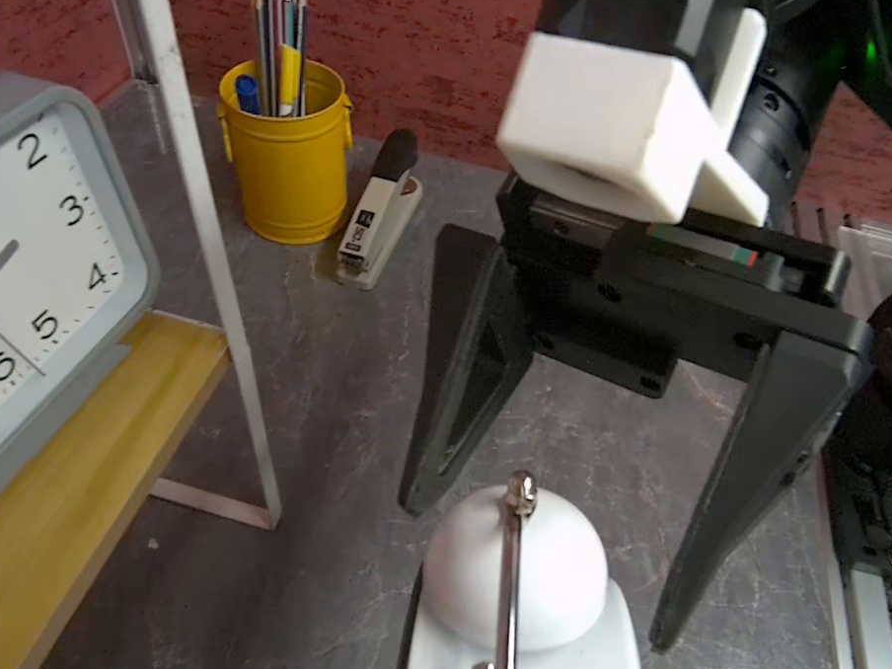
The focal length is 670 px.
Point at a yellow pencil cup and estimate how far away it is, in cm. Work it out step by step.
Location: (286, 154)
Endpoints: (227, 152), (345, 152)
Size in the image = 345 − 227 = 118 px
Actual size ≈ 9.4 cm
Depth = focal length × actual size / size in the image = 670 × 9.4 / 118 = 53.4 cm
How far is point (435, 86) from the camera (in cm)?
73.2
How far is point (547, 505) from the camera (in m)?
0.13
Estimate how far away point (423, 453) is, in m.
0.19
